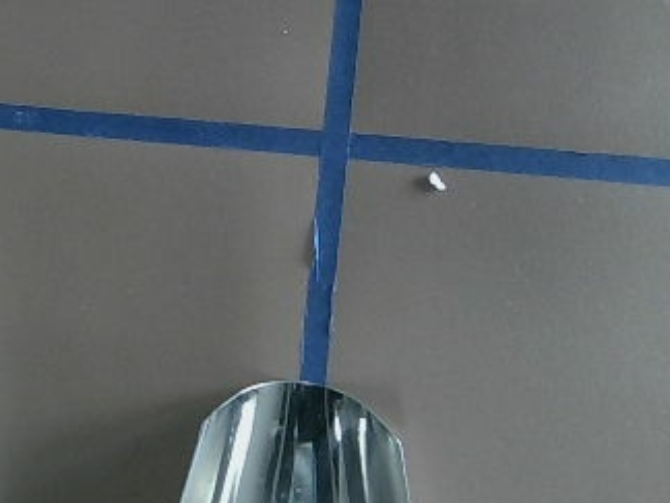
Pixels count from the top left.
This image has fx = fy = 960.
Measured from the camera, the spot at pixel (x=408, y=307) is 36 centimetres away.
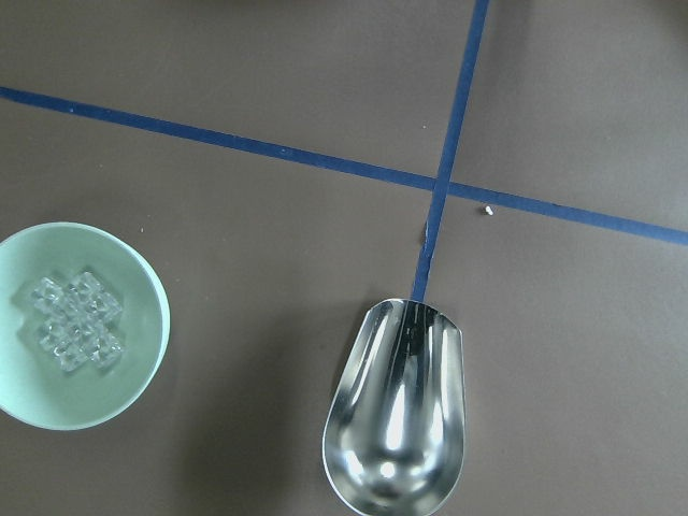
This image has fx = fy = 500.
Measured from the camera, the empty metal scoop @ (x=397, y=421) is 35 centimetres away.
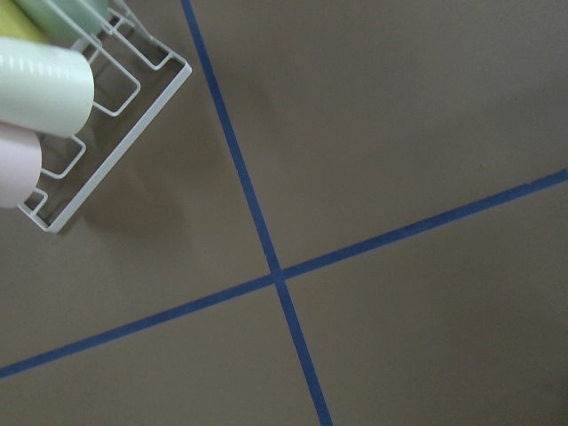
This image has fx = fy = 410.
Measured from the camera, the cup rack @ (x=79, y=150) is 44 centimetres away.
